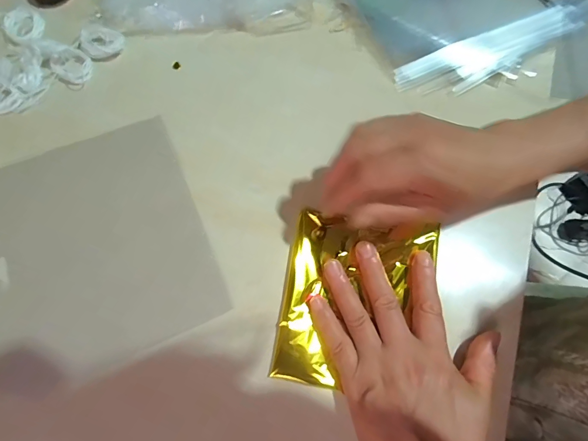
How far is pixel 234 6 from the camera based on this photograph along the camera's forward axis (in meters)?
0.354

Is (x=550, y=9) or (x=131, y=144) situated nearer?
(x=131, y=144)

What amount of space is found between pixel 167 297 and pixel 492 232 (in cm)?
29.2

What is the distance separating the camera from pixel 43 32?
343 mm

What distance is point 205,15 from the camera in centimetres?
35.1

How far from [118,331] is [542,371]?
1.054ft

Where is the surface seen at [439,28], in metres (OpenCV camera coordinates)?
(0.158, -0.209, 0.367)

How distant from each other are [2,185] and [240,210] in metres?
0.202

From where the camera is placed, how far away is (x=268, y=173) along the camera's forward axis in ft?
0.998

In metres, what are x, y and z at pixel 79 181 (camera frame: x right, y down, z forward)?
(-0.188, -0.034, 0.296)

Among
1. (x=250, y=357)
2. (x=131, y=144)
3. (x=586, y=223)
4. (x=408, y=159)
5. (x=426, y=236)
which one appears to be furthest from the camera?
(x=586, y=223)

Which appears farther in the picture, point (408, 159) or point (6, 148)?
point (6, 148)

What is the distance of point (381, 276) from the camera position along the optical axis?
26.2 centimetres

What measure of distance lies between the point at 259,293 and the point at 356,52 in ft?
0.882

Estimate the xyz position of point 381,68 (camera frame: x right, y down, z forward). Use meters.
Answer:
(0.091, -0.157, 0.349)

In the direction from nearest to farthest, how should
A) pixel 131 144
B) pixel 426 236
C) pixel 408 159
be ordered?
pixel 408 159 < pixel 426 236 < pixel 131 144

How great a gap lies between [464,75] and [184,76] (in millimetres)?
280

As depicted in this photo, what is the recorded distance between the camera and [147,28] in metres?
0.347

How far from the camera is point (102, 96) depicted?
0.317 m

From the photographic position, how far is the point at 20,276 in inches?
10.44

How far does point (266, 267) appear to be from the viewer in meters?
0.274

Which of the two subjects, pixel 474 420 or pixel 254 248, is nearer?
pixel 474 420

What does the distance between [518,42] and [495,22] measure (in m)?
0.039
